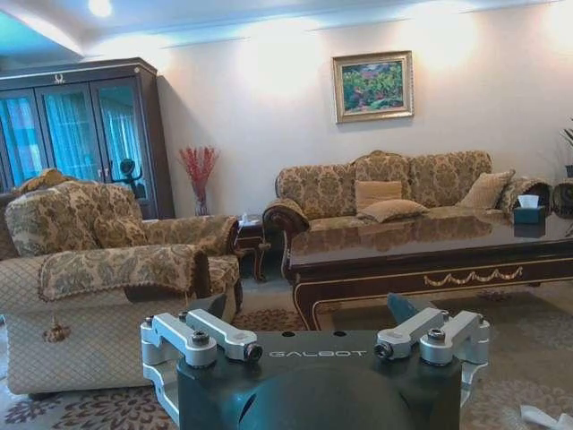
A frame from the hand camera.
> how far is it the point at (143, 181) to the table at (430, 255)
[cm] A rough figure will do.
I get 278 cm.
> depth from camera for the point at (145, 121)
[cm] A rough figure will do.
The point at (145, 121) sits about 331 cm away.
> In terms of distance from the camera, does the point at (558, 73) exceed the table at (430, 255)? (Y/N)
Y.
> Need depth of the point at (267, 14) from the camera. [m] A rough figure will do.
3.52 m, roughly.
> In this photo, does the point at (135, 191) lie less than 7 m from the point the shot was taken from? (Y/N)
Y.
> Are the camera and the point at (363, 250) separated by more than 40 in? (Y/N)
Y.
